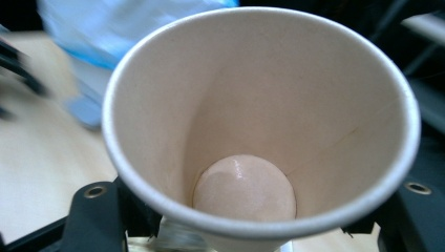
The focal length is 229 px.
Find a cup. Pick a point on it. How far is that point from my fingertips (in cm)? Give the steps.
Where the fingertips would meet: pixel (240, 139), depth ≈ 11.2 cm
Cup: pixel (262, 105), depth ≈ 12.5 cm
Ahead = object depth - fingertip depth = 12.5 - 11.2 = 1.3 cm
Right of the fingertips ≈ 1.3 cm
Down from the fingertips ≈ -1.8 cm
Distance = √(ahead² + right² + down²) = √(1.3² + 1.3² + (-1.8)²) = 2.6 cm
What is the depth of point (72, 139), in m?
0.350
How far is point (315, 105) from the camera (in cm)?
9.9
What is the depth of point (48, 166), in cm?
31.3
